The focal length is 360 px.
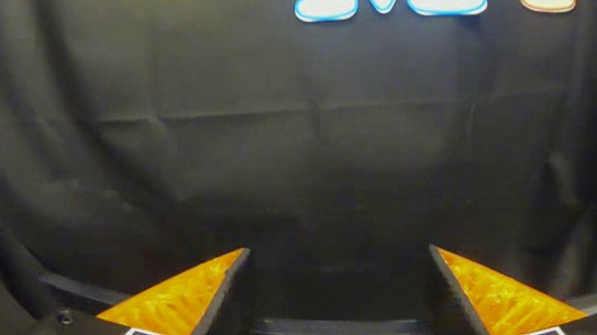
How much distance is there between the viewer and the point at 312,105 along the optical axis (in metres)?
0.67

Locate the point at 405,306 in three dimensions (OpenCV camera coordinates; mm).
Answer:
(256, 422, 838)

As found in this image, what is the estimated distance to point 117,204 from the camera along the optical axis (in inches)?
30.74

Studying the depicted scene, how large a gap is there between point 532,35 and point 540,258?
0.68 metres

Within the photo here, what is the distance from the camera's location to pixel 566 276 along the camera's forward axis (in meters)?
0.75

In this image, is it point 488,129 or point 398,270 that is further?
point 398,270

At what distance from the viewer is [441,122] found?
65.6 centimetres

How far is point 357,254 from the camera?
777 millimetres

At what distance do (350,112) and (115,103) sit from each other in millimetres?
494

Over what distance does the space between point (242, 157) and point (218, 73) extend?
0.643 feet

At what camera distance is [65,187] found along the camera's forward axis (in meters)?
0.76

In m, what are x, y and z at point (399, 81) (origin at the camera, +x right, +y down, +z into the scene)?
(0.187, -0.181, 0.633)

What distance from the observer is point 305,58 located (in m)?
0.64

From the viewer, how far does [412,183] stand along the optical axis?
2.318 feet

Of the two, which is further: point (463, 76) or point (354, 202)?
point (354, 202)

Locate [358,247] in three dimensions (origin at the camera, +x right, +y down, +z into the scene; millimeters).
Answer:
(127, 206, 771)

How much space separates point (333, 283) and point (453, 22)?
70.4 cm

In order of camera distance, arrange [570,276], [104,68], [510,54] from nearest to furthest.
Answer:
[510,54] → [104,68] → [570,276]

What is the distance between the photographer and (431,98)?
2.100ft

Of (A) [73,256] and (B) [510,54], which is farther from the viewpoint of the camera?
(A) [73,256]

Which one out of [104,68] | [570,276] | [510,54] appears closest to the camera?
[510,54]

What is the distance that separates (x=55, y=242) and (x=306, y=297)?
0.70m

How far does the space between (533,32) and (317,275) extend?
77.7 centimetres
